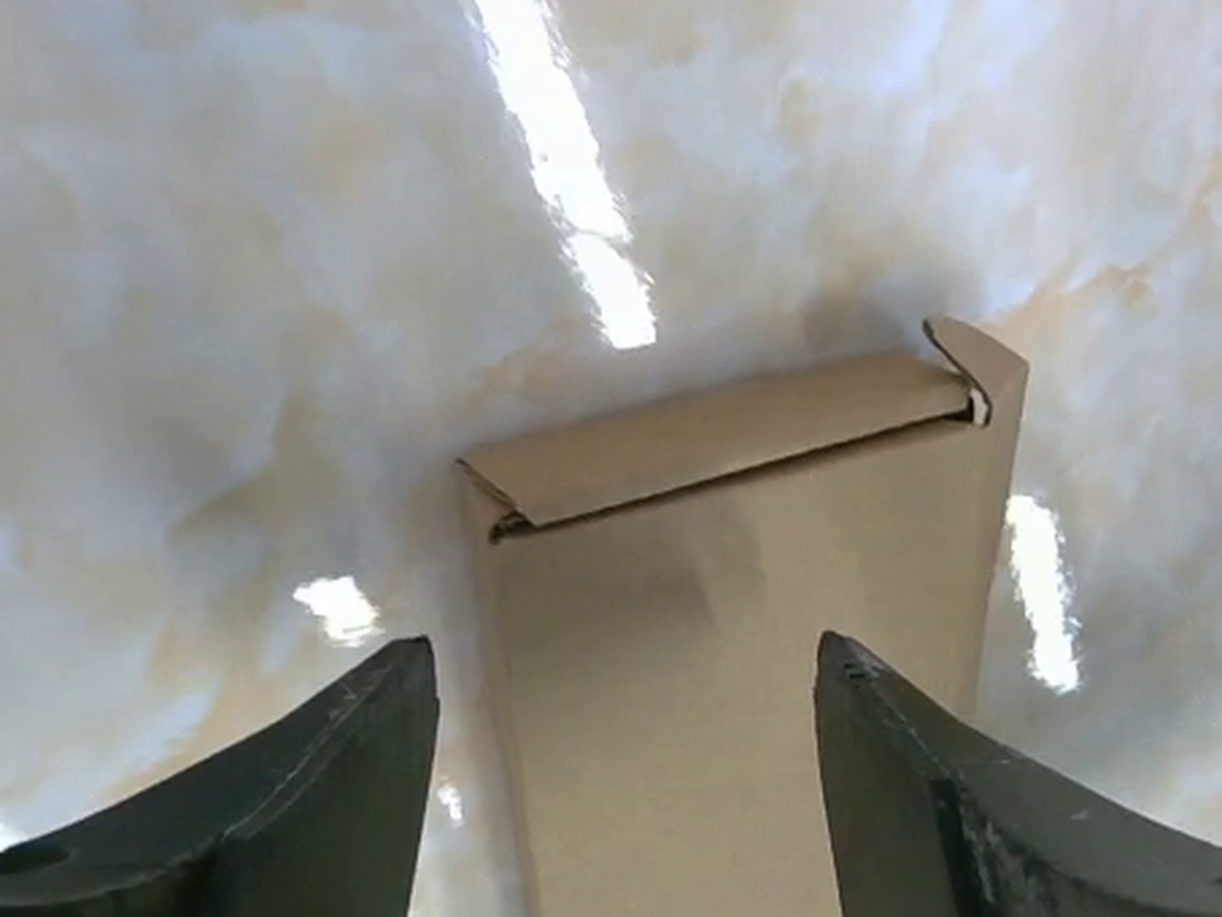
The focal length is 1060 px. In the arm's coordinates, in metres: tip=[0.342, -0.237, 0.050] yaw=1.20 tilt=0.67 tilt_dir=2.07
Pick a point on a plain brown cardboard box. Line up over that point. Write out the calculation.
Plain brown cardboard box: pixel (670, 548)
Where the gripper would land: (594, 639)
Offset right in the image ≈ 0.012 m
Offset up in the image ≈ 0.012 m
Image right, in the arm's axes = (cos(yaw), sin(yaw)) = (cos(1.20), sin(1.20)) = (0.362, 0.932)
Image up, in the arm's axes = (-sin(yaw), cos(yaw)) = (-0.932, 0.362)
Move = offset right × image right + offset up × image up = 0.012 × (0.362, 0.932) + 0.012 × (-0.932, 0.362) = (-0.007, 0.016) m
New position = tip + move = (0.342, -0.237) + (-0.007, 0.016) = (0.335, -0.221) m
Length of the move = √((-0.007)² + 0.016²) = 0.017 m
Lined up before the move (within 0.02 m)? 0.017 < 0.02, so yes
